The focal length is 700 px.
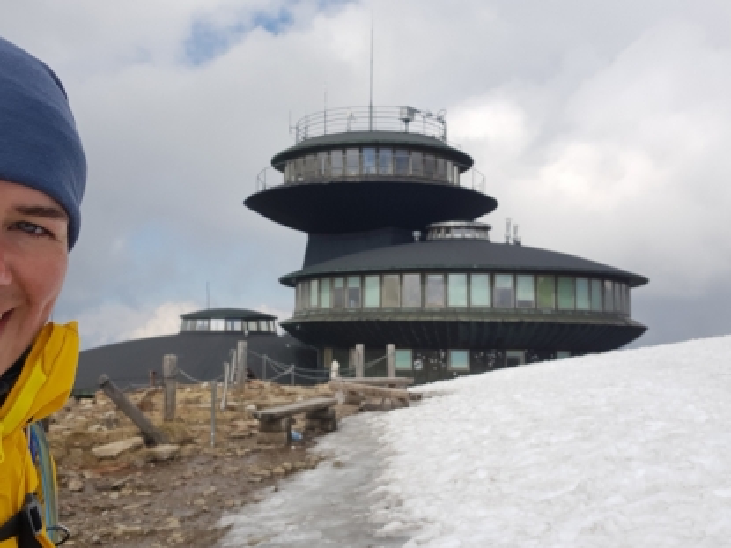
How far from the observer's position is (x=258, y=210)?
41.0m

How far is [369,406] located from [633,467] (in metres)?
11.5

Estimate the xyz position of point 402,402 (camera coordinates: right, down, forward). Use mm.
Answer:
(938, 3291, 17845)

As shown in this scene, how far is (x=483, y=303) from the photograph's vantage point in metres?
29.5

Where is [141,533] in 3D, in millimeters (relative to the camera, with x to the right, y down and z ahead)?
(-2442, 2828, 7482)

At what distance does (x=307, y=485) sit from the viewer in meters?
9.33

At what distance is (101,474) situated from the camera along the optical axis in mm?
10799

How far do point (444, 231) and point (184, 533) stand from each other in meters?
30.0

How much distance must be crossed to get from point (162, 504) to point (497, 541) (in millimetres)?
4735

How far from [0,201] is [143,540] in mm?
6478

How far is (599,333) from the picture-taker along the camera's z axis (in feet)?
102

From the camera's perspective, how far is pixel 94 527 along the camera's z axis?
7.78 metres

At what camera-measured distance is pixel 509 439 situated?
1012 cm

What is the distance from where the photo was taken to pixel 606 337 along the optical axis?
1244 inches

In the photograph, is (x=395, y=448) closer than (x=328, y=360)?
Yes

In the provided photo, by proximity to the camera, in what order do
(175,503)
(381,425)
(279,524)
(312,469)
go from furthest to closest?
(381,425) > (312,469) > (175,503) > (279,524)

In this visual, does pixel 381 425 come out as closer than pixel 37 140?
No

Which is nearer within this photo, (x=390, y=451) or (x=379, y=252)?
(x=390, y=451)

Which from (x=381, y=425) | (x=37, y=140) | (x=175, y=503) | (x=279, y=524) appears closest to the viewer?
(x=37, y=140)

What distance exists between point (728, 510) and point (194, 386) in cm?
2072

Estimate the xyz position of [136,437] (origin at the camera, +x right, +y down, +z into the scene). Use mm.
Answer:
(-4233, 3030, 12665)

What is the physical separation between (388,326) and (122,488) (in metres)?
20.7

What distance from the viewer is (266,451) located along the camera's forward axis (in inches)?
500
